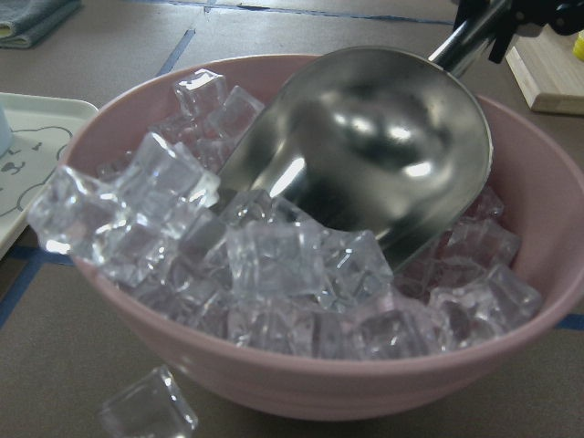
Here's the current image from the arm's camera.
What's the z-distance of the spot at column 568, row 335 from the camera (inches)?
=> 8.9 inches
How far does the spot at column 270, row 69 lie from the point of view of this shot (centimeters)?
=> 23.6 centimeters
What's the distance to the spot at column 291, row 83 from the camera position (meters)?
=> 0.202 meters
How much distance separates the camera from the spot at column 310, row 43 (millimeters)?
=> 459 millimeters
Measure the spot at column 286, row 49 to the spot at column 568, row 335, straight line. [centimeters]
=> 36.2 centimeters
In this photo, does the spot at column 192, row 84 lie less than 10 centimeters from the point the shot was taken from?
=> no
